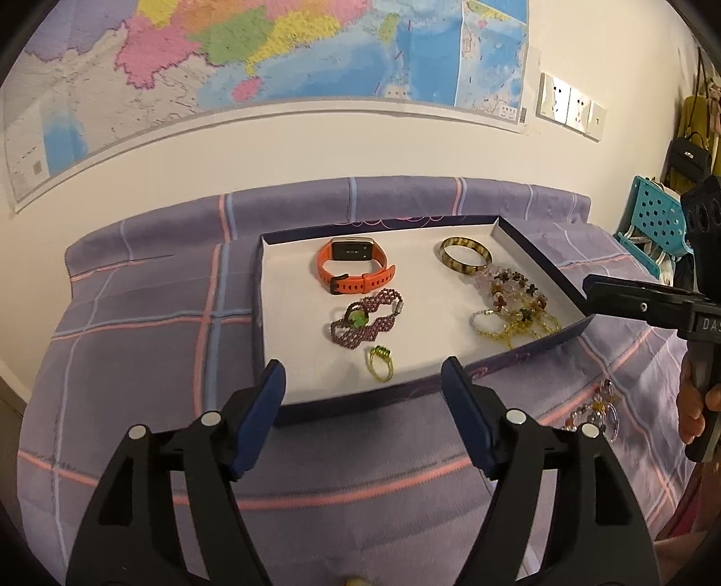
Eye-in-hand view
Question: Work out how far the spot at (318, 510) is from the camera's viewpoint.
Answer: 11.6 centimetres

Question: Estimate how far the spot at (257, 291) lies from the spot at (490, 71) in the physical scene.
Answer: 42.9 centimetres

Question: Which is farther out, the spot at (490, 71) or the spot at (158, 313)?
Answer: the spot at (490, 71)

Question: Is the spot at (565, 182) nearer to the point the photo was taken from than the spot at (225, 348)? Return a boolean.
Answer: false

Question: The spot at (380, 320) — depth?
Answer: 22.2 centimetres

